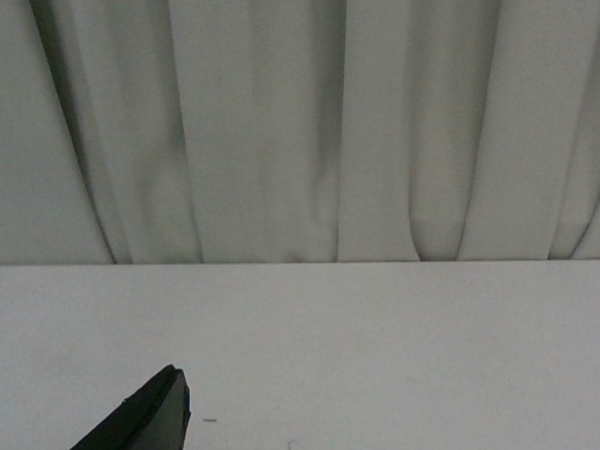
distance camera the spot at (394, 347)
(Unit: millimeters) Approximately 499 millimeters.
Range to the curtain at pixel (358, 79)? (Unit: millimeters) Approximately 485 millimeters.
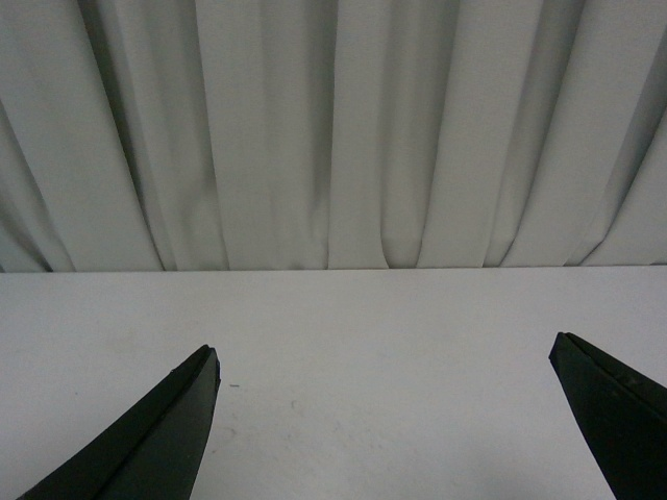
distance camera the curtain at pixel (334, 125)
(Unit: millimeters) Approximately 478 millimeters.
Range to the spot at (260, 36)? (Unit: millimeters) Approximately 427 millimeters.
